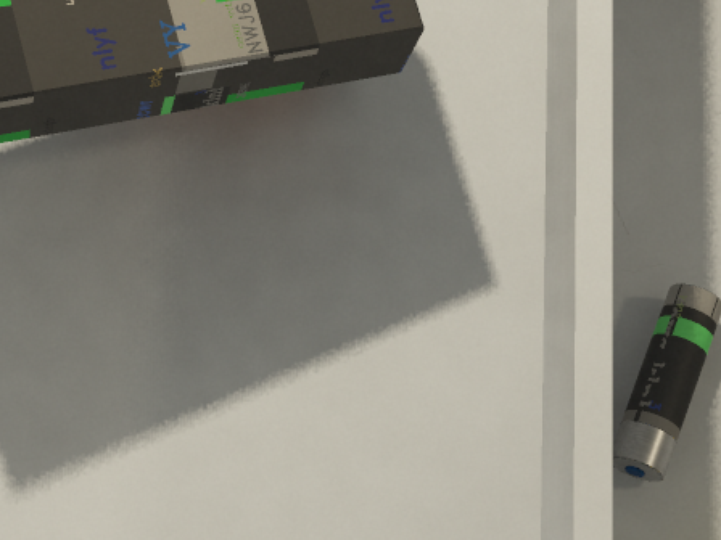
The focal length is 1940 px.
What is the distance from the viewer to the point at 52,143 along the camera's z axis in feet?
2.414

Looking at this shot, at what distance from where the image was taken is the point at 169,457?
0.694m

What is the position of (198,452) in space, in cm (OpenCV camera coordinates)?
(-5.7, 6.5, 69.4)

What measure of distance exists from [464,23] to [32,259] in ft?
0.615

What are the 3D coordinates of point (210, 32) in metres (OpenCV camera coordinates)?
(-0.049, -0.077, 0.636)

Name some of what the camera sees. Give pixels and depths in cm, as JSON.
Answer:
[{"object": "battery", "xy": [667, 383], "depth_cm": 68.4}]

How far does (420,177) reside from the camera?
0.731 meters

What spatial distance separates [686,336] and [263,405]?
15.4cm

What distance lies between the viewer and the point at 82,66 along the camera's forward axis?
62.3 cm

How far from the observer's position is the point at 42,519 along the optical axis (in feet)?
2.252

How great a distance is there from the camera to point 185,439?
69.6cm

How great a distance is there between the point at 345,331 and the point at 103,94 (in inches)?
5.31

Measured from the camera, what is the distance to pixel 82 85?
2.041 ft

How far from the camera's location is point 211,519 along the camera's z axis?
2.251 feet

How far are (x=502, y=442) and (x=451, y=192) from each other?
0.099 m
